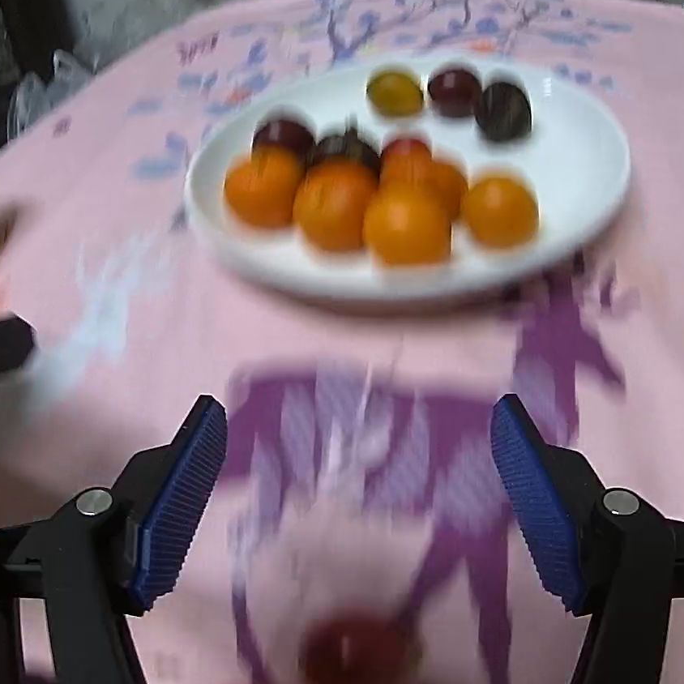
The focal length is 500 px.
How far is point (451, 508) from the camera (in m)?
0.157
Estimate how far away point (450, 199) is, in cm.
23.4
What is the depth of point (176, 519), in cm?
8.0
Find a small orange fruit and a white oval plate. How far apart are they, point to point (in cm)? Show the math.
Small orange fruit: pixel (260, 183), depth: about 25.0 cm
White oval plate: pixel (575, 161), depth: about 27.0 cm
Difference in the image plane: about 17.9 cm
Depth difference = 27.0 - 25.0 = 2.0 cm
Straight-line distance = sqrt(difference in the image plane^2 + depth difference^2) = sqrt(17.9^2 + 2.0^2) = 18.0 cm
